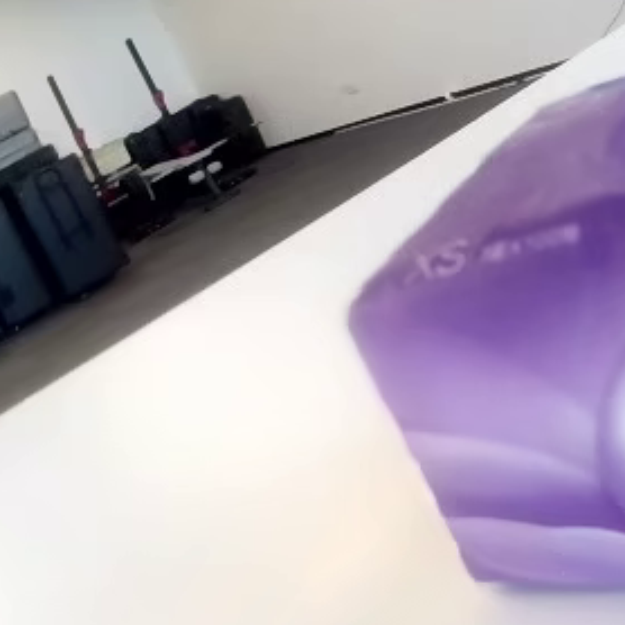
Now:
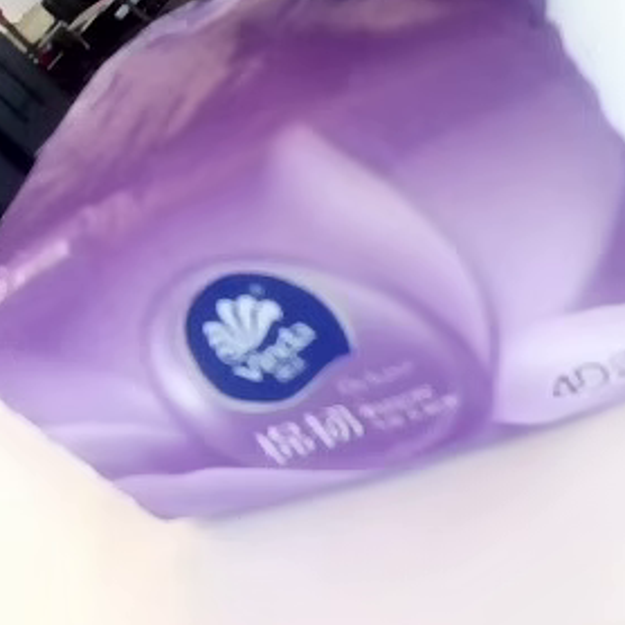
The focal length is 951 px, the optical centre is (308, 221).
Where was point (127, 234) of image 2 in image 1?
moved
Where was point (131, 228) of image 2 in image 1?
moved
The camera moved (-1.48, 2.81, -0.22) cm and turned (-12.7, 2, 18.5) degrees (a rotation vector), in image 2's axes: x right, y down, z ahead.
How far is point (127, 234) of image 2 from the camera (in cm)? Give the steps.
Match in image 1: it moved, so can't triangulate
Depth by eye ~ 12.3 cm
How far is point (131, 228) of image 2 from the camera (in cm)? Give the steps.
Match in image 1: it moved, so can't triangulate
Depth by eye ~ 12.2 cm
